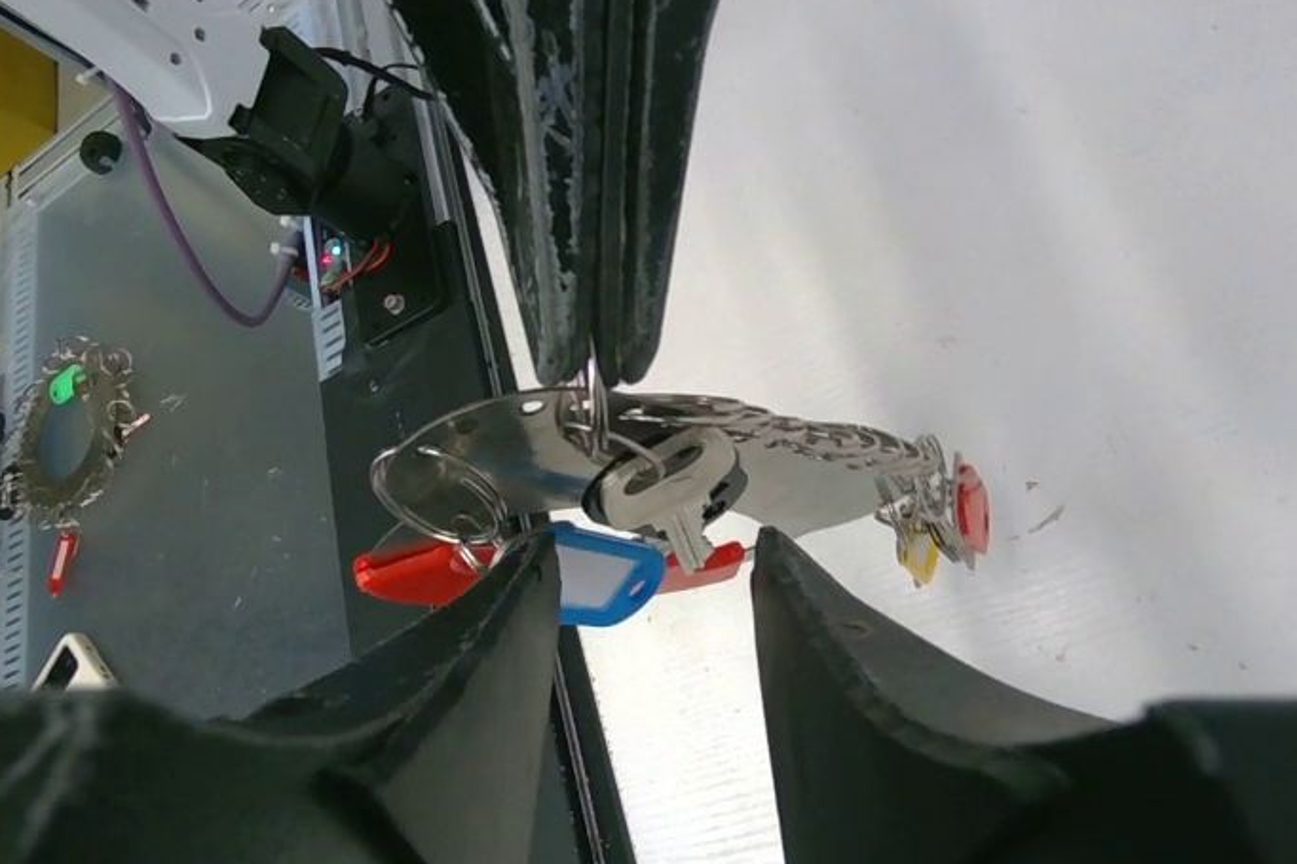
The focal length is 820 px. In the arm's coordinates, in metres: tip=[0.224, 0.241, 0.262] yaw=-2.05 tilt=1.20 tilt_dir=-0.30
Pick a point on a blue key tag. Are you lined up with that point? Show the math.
Blue key tag: at (612, 566)
Where the gripper would land if it went straight down: (655, 549)
Error right in the picture ≈ -0.010 m
Error up in the picture ≈ -0.002 m
Picture right, in the arm's axes = (cos(yaw), sin(yaw)) = (cos(-2.05), sin(-2.05)) = (-0.461, -0.887)
Picture up, in the arm's axes = (-sin(yaw), cos(yaw)) = (0.887, -0.461)
Move = error right × picture right + error up × picture up = -0.010 × (-0.461, -0.887) + (-0.002) × (0.887, -0.461) = (0.003, 0.010) m
Goal = tip + move = (0.224, 0.241) + (0.003, 0.010) = (0.227, 0.251) m
Distance to move = √(0.003² + 0.010²) = 0.010 m
Lined up (within 0.02 m)? 0.010 < 0.02, so yes
